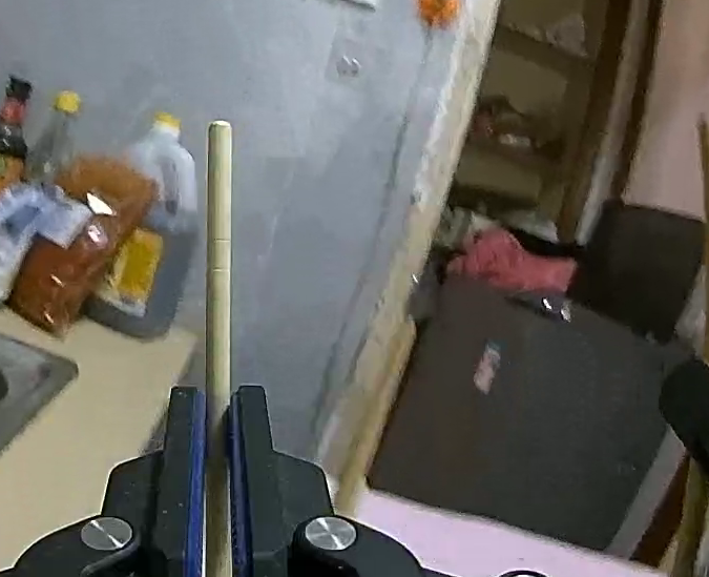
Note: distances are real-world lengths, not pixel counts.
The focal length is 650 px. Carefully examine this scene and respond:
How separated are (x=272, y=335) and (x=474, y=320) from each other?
77.1 centimetres

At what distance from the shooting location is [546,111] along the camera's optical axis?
2.168 m

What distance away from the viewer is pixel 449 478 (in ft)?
4.508

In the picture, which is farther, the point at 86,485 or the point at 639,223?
the point at 639,223

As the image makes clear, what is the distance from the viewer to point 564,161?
2.168 m

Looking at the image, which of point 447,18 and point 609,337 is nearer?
point 447,18

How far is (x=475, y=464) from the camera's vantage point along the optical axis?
1328 millimetres

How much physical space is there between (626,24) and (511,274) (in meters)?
1.015

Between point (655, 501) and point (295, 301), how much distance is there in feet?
3.416

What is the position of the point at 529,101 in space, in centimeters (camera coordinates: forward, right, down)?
(216.0, 64.0, -63.6)

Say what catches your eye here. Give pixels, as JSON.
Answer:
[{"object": "pale chopstick", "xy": [219, 269]}]

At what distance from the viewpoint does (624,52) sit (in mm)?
2026

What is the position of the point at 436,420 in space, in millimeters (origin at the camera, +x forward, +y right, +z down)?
(1521, 203, 314)

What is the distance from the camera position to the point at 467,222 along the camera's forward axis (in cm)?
209.0

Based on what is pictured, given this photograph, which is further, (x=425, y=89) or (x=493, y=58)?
(x=493, y=58)

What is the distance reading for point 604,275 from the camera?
1.677 m

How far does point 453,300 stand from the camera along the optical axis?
1659 mm

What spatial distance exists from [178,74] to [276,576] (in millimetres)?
762
